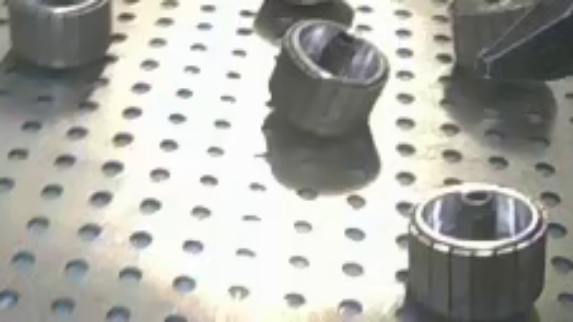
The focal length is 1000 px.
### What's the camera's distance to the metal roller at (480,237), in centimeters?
The depth is 27.4 centimeters.

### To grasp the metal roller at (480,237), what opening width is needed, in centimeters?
Roughly 3.5 centimeters.

